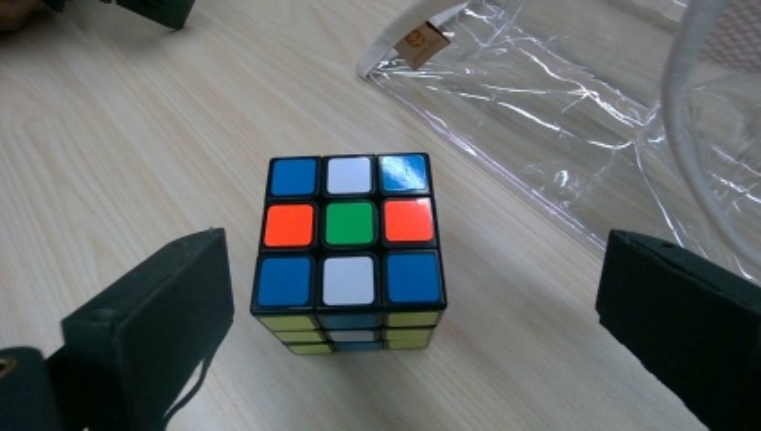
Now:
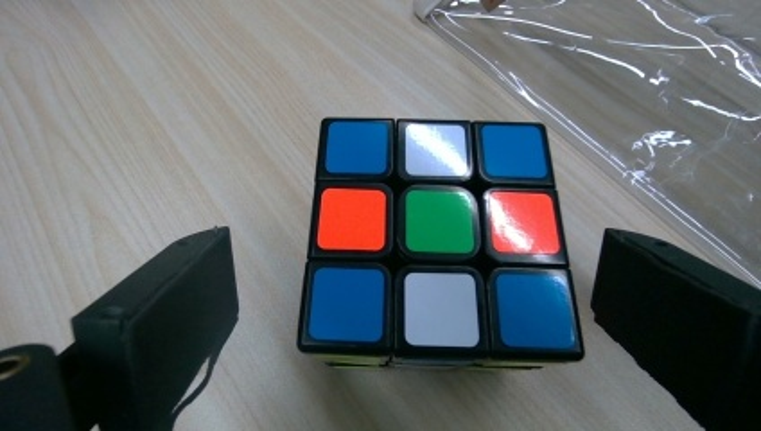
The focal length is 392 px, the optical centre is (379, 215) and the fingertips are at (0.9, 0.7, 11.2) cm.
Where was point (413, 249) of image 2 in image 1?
[330, 243]
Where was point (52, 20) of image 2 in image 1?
[63, 95]
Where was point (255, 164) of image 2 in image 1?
[230, 199]
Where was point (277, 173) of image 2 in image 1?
[247, 205]
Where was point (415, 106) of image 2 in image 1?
[358, 147]
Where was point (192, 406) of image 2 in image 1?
[184, 408]
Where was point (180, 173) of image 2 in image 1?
[168, 210]
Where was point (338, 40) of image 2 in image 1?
[296, 98]
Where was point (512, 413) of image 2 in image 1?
[436, 381]
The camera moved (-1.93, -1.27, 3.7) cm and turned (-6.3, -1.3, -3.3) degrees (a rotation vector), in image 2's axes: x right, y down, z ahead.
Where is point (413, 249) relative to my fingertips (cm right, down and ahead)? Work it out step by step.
Same point in image 1: (330, 243)
Lens distortion: small
Without the rotation = (330, 243) rotated by (6.3, 1.3, 3.3) degrees = (339, 197)
Shift in x = 339 - 413 = -74 px
Pixels from centre = 339 - 379 = -40 px
Depth = (focal length * move right - pixels from centre * move ahead) / shift = (392 * (-1.93) - (-40) * 3.7) / (-74) = (-756.56 - (-148)) / (-74) = -608.56 / (-74) = 8.2 cm
Right of the camera = (x - centre x) * depth / focal length = (413 - 379) * 8.2 / 392 = 0.7 cm
Down from the camera = (y - centre y) * depth / focal length = (249 - 215) * 8.2 / 392 = 0.7 cm
From the fingertips = (right, down, depth) - fingertips = (0.7, 0.7, 8.2) - (0.9, 0.7, 11.2) = (-0.2, 0.0, -3.0) cm
Between the fingers? maybe
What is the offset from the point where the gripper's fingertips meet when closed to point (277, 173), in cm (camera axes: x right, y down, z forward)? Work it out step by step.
Same point in image 1: (247, 205)
Lens distortion: small
Without the rotation = (247, 205) rotated by (6.3, 1.3, 3.3) degrees = (258, 154)
Shift in x = 258 - 277 = -19 px
Pixels from centre = 258 - 379 = -121 px
Depth = (focal length * move right - pixels from centre * move ahead) / shift = (392 * (-1.93) - (-121) * 3.7) / (-19) = (-756.56 - (-447.7)) / (-19) = -308.86 / (-19) = 16.3 cm
Right of the camera = (x - centre x) * depth / focal length = (277 - 379) * 16.3 / 392 = -4.2 cm
Down from the camera = (y - centre y) * depth / focal length = (173 - 215) * 16.3 / 392 = -1.7 cm
From the fingertips = (right, down, depth) - fingertips = (-4.2, -1.7, 16.3) - (0.9, 0.7, 11.2) = (-5.1, -2.4, 5.1) cm
Between the fingers? no
